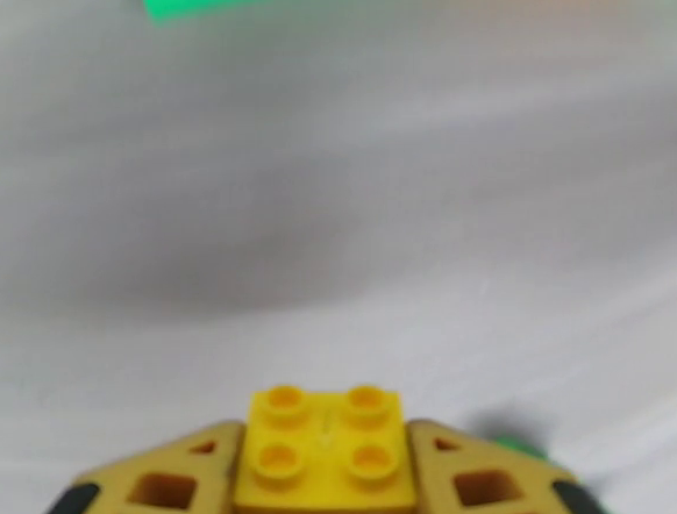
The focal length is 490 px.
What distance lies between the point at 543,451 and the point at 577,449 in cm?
2.0

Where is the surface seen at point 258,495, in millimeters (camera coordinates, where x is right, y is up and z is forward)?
(-12, -38, 69)

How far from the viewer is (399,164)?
18.3 cm

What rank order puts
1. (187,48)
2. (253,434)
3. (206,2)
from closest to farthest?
1. (253,434)
2. (206,2)
3. (187,48)

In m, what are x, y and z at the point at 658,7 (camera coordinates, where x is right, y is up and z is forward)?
(0.178, 0.128, 0.189)

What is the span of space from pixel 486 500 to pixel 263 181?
138 millimetres

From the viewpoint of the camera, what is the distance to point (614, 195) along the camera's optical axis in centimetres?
19.0

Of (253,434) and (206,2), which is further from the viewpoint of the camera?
(206,2)

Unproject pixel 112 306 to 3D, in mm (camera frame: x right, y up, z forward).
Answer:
(-89, -21, 177)

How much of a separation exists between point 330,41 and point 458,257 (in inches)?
3.88

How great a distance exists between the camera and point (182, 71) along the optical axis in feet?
0.58

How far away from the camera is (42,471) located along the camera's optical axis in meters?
0.18

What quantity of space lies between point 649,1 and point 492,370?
0.21 metres

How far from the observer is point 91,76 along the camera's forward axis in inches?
6.81

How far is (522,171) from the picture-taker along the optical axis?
0.19 meters

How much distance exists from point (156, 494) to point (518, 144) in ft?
0.58

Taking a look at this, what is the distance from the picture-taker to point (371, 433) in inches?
3.31

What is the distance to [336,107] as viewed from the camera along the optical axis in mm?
180

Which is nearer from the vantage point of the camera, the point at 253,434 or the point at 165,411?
the point at 253,434

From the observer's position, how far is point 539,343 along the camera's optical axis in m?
0.19

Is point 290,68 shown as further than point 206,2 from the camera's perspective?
Yes

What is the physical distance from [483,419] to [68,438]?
0.587 ft

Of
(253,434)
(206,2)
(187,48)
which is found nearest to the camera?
(253,434)
